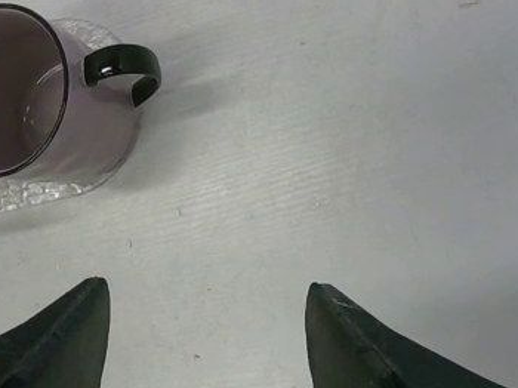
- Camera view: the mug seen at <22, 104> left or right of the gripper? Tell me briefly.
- Horizontally, the mug seen at <22, 104> is offset from the gripper to the left.
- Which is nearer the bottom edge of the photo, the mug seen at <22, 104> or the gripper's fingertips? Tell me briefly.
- The gripper's fingertips are nearer the bottom of the photo than the mug seen at <22, 104>.
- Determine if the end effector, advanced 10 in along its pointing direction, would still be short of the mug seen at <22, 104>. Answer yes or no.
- no
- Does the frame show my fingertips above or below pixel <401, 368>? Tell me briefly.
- The fingertips appear above pixel <401, 368> in the frame.
